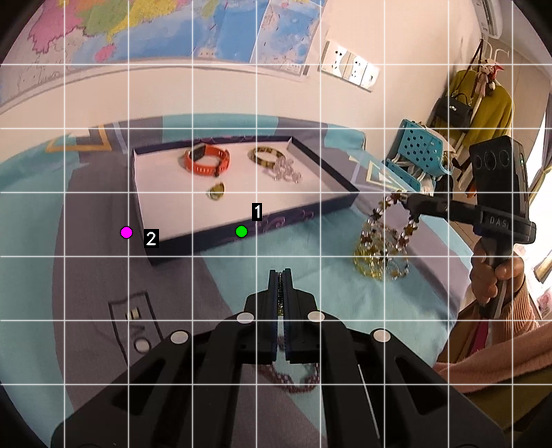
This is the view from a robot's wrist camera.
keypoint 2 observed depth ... 0.179 meters.
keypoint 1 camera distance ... 0.208 meters.
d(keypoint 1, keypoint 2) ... 0.125 meters.
